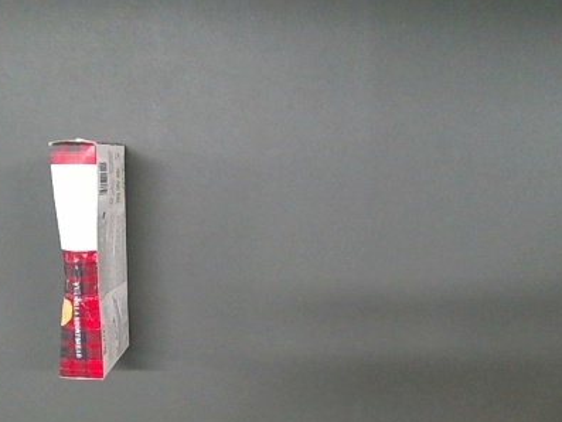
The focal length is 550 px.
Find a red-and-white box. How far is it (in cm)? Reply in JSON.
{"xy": [88, 167], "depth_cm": 43.5}
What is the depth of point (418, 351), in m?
0.573
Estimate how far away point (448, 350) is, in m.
0.573
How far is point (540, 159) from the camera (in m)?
0.531
